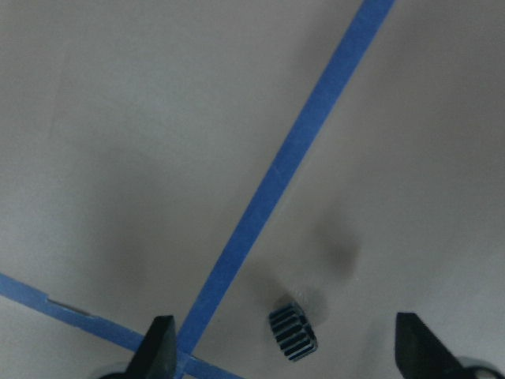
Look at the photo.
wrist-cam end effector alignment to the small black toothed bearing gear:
right by 0.4 centimeters / down by 0.1 centimeters
